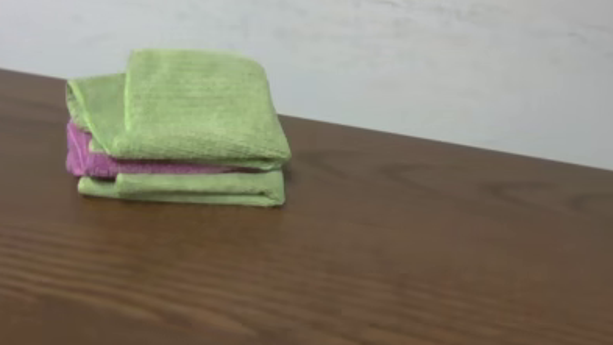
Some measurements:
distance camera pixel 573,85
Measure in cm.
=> 60.2 cm or so.
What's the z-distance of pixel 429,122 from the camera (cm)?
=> Approximately 63.8 cm.
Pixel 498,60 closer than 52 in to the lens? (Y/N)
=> Y.
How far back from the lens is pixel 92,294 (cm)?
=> Looks like 33.6 cm.
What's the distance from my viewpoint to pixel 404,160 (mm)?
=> Close to 568 mm.
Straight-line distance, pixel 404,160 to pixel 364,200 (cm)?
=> About 11.4 cm, straight-line.
